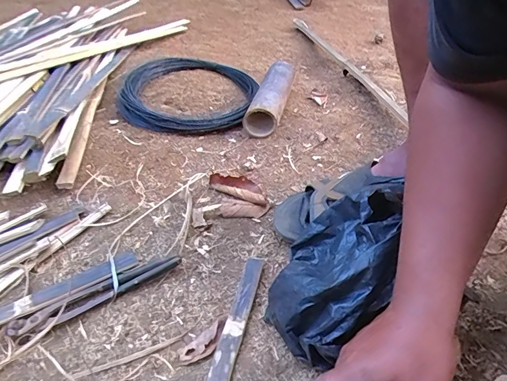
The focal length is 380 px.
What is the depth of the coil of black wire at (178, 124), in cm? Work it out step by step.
Opposite edges: (119, 90), (251, 102)
Actual size: about 31.2 cm
Size in the image = sqrt((251 - 119)^2 + (102 - 90)^2) = 133 px
Depth = focal length * actual size / size in the image = 380 * 31.2 / 133 = 89.1 cm
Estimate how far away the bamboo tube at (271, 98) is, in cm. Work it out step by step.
Opposite edges: (289, 63), (252, 137)
Actual size: about 18.2 cm
Size in the image = sqrt((289 - 252)^2 + (137 - 63)^2) = 83 px
Depth = focal length * actual size / size in the image = 380 * 18.2 / 83 = 83.3 cm
